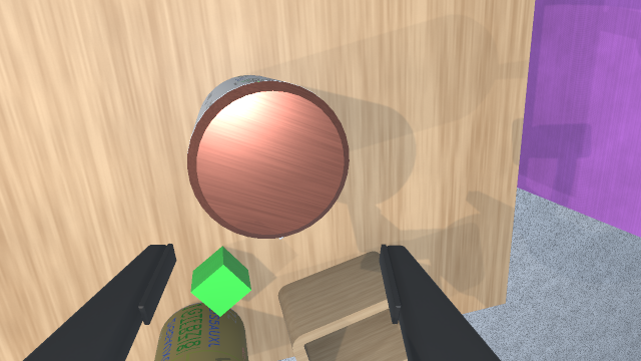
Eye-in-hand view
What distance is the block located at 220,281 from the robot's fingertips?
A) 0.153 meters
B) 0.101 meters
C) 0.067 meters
A

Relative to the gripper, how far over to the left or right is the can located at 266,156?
left by 0.008 meters

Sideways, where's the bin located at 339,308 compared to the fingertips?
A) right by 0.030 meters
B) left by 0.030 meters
A

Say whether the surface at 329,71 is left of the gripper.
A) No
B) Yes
A

